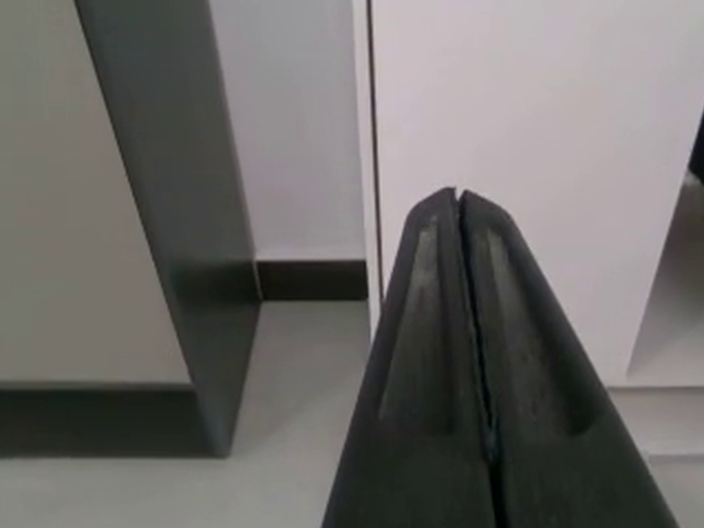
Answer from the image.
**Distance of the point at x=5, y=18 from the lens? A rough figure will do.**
Roughly 17 inches.

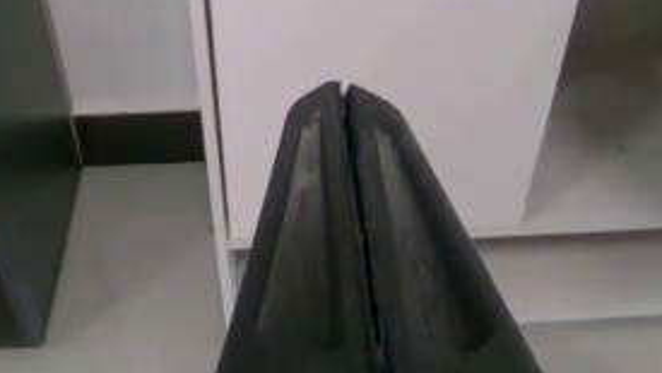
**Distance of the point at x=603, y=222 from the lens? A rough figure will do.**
Roughly 24 inches.

